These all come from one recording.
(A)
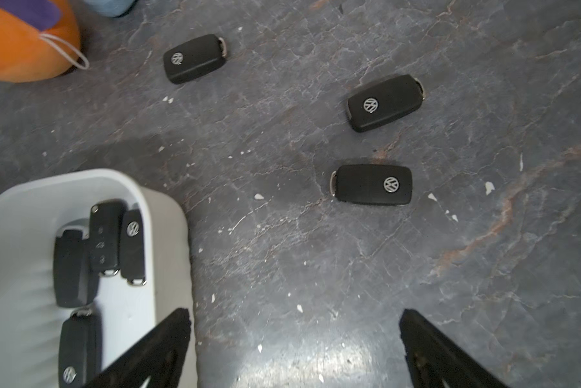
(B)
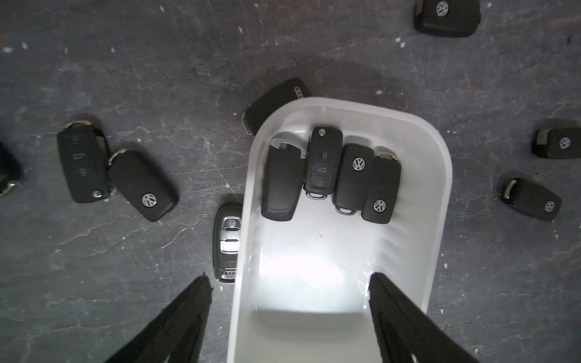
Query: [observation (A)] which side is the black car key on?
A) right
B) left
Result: A
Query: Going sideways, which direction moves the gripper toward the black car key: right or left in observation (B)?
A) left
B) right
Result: A
